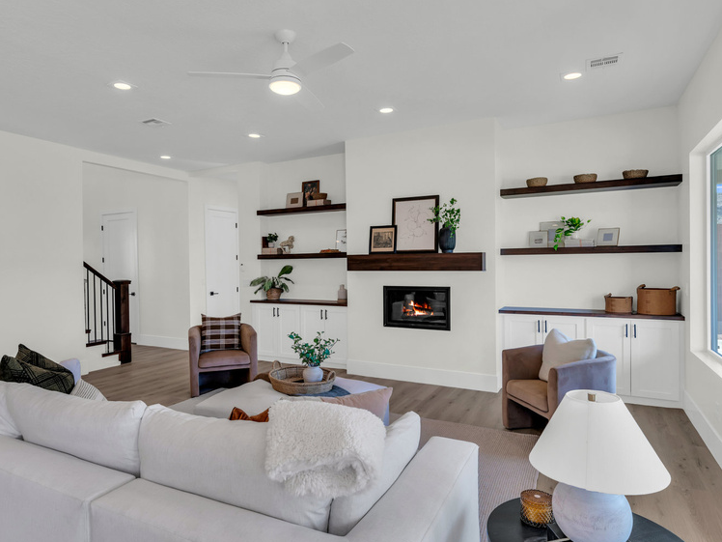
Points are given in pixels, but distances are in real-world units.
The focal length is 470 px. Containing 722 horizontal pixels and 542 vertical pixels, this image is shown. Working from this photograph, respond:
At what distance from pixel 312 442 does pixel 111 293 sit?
22.5ft

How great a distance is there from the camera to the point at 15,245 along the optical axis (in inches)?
195

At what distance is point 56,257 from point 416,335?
14.0ft

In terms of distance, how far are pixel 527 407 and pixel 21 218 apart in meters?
5.39

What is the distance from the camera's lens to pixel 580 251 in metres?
4.79

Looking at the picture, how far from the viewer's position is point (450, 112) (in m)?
4.59

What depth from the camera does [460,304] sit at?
16.7ft

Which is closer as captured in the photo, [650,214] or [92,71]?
[92,71]

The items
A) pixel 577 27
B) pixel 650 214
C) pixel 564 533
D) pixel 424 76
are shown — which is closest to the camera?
pixel 564 533

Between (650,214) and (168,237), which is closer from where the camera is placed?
(650,214)

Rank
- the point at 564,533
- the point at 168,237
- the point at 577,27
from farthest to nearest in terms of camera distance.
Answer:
the point at 168,237 → the point at 577,27 → the point at 564,533

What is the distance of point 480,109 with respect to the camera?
4.53 meters

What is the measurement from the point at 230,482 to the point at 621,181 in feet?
14.8

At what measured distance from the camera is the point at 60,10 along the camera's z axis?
2.57 metres

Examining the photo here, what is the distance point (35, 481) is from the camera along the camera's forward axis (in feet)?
5.11

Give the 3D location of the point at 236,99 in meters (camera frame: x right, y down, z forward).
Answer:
(-1.09, -1.51, 4.07)

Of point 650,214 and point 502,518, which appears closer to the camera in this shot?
point 502,518

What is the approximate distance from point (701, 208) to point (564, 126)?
5.40ft

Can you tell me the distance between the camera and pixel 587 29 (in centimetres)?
301

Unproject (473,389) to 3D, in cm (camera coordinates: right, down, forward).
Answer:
(116, 123, 499)

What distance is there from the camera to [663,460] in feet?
10.8

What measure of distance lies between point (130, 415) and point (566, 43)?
11.0ft

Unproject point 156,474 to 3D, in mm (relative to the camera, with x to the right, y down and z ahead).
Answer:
(-683, 679, 1551)
